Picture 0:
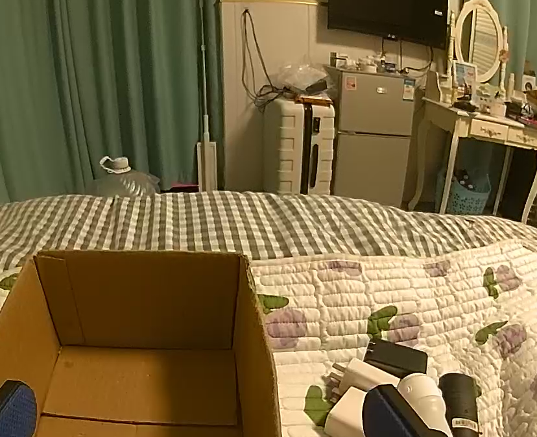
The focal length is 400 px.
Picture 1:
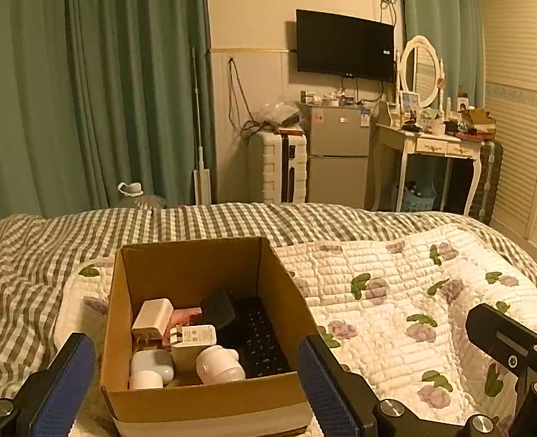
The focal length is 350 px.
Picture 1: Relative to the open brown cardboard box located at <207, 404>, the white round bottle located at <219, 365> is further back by 9 cm.
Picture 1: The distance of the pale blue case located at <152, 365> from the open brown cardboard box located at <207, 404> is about 13 cm.
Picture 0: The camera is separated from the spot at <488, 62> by 205 cm.
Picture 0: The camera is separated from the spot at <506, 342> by 39 cm.
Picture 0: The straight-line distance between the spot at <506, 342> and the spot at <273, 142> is 166 cm.
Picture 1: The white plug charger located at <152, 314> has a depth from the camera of 40 cm.
